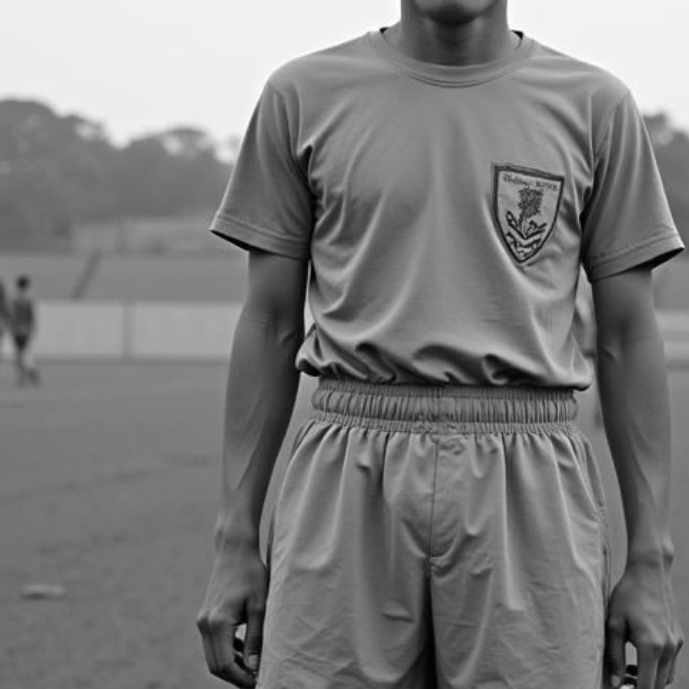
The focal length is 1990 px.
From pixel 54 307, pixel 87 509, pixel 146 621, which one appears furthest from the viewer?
pixel 54 307

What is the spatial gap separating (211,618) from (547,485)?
52 cm

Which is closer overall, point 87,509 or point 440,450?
point 440,450

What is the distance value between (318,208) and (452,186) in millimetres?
230

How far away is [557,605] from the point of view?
2790 millimetres

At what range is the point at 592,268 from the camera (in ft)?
9.75

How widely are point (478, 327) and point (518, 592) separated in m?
0.38

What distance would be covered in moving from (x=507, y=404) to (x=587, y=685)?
0.42 metres

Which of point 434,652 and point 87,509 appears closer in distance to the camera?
point 434,652

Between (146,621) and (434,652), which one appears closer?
(434,652)

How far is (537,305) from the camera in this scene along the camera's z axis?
2853 mm

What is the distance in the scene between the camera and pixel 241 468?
9.59 feet

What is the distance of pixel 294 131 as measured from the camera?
2.89 metres

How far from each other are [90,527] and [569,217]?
909 centimetres

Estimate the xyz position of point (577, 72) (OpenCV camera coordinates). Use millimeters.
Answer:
(342, -402, 2916)

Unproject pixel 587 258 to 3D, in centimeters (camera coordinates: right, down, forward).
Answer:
(37, -13, 298)

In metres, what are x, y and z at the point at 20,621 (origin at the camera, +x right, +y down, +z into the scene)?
(-1.35, 1.15, 8.37)

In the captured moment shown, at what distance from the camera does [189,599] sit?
9.02 meters

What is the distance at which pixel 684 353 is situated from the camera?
49167mm

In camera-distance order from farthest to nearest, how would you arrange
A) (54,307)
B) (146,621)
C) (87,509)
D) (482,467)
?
(54,307) > (87,509) > (146,621) > (482,467)

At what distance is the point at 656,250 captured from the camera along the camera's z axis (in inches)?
116

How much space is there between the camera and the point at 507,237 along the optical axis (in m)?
2.82

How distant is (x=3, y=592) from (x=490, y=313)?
6662 millimetres
